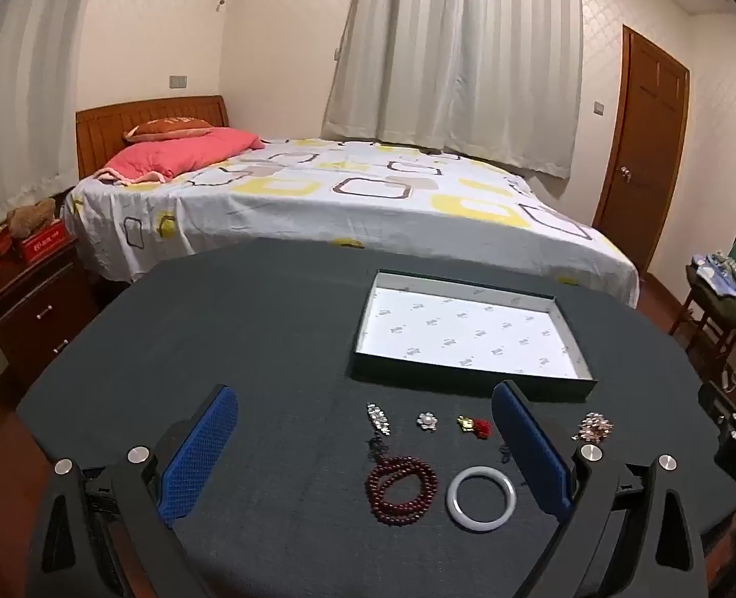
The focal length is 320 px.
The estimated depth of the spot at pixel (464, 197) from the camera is 0.88 m.
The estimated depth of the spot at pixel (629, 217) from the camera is 1.78 m.
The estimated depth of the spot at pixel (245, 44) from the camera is 1.58 m.
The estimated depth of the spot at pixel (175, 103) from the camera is 1.38 m.
